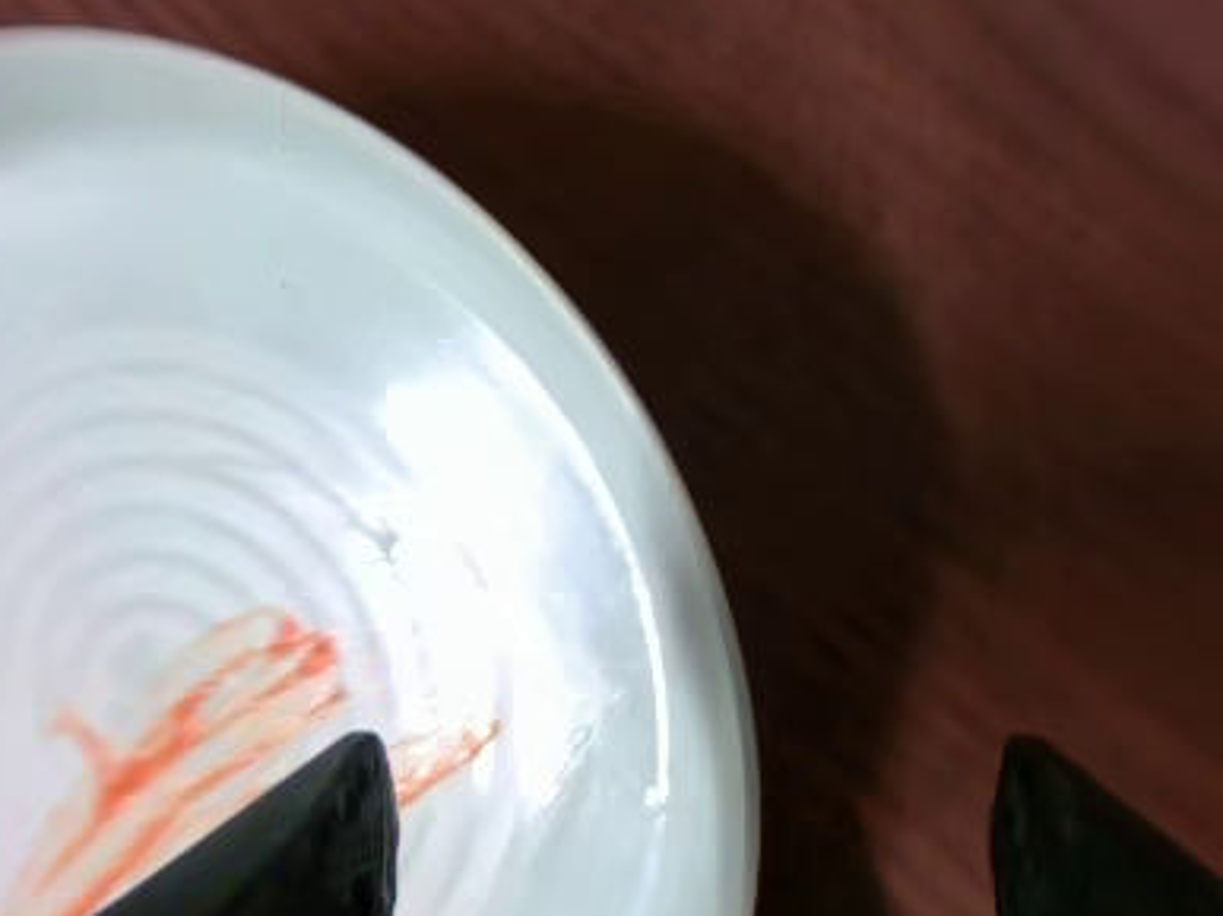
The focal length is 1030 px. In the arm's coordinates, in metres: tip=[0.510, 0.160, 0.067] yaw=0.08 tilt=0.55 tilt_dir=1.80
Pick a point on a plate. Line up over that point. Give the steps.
Plate: pixel (45, 534)
Going straight down, the gripper lands at: (723, 714)
Offset right in the image ≈ -0.111 m
Offset up in the image ≈ 0.028 m
Image right, in the arm's axes = (cos(yaw), sin(yaw)) = (cos(0.08), sin(0.08)) = (0.997, 0.080)
Image up, in the arm's axes = (-sin(yaw), cos(yaw)) = (-0.080, 0.997)
Move = offset right · image right + offset up · image up = -0.111 · (0.997, 0.080) + 0.028 · (-0.080, 0.997) = (-0.113, 0.019) m
Goal = tip + move = (0.510, 0.160) + (-0.113, 0.019) = (0.397, 0.179) m
Length of the move = √((-0.113)² + 0.019²) = 0.115 m
Lined up already (within 0.02 m)? 0.115 ≥ 0.02, so no
